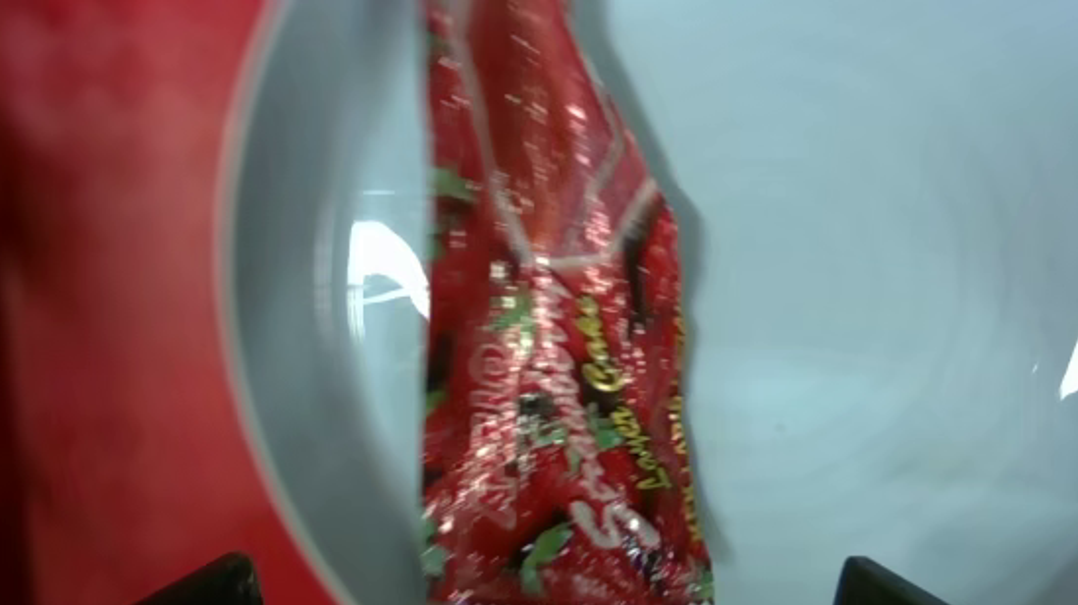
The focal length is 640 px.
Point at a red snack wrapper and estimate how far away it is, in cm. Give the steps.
Pixel: (562, 529)
Endpoints: (432, 305), (678, 305)
Size in the image = 678 - 432 = 246 px
True size ≈ 4.3 cm
Distance from the camera = focal length * true size / size in the image = 640 * 4.3 / 246 = 11.2 cm
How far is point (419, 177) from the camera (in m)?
0.122
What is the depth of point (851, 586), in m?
0.090
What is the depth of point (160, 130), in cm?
13.6
